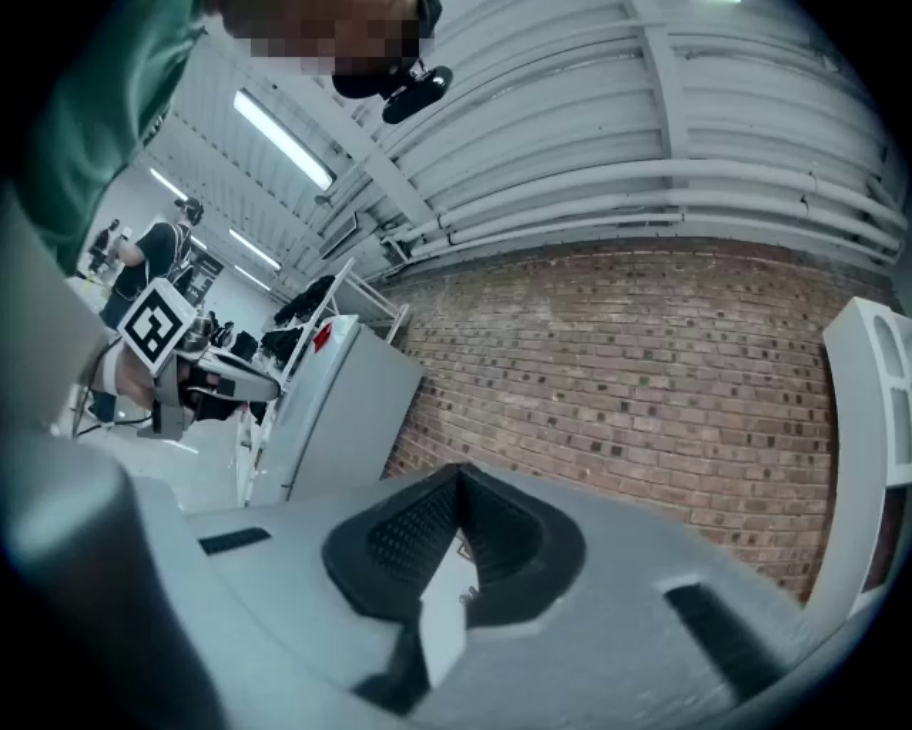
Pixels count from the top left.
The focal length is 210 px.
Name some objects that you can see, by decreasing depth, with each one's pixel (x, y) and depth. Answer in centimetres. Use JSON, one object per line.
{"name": "white shelf unit", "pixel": [349, 294], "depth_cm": 161.9}
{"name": "black bag", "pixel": [302, 305], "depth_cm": 153.9}
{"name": "white cabinet", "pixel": [341, 415], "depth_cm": 93.1}

